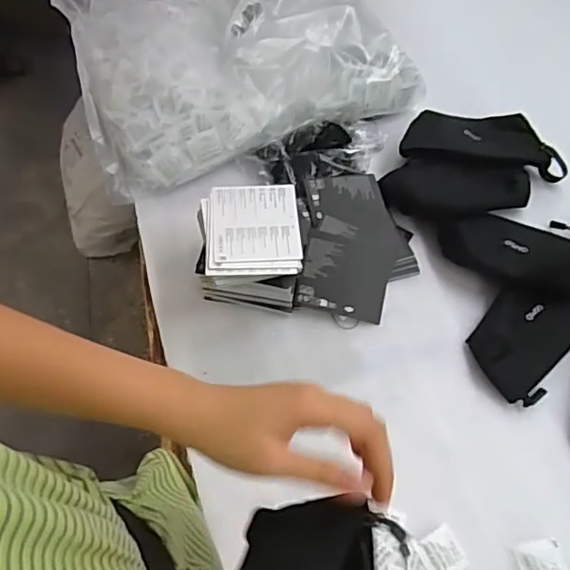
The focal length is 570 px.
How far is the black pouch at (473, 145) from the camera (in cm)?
75.9
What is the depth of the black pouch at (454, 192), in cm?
71.7
